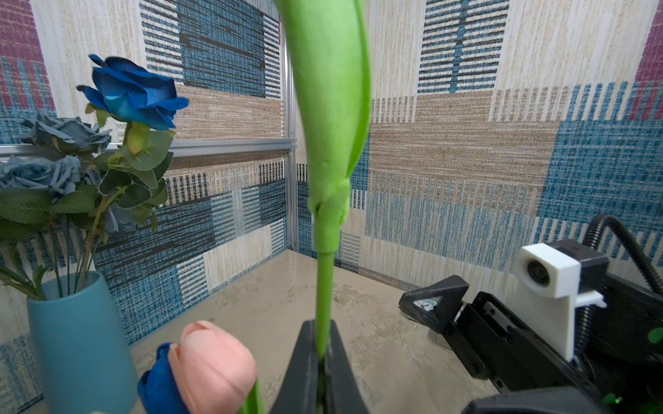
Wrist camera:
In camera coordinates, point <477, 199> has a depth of 22 in.
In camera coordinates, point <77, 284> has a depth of 13 in.
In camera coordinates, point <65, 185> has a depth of 12 in.
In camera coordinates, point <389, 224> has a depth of 28 in.
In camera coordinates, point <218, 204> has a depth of 26 in.
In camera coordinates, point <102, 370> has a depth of 13 in.
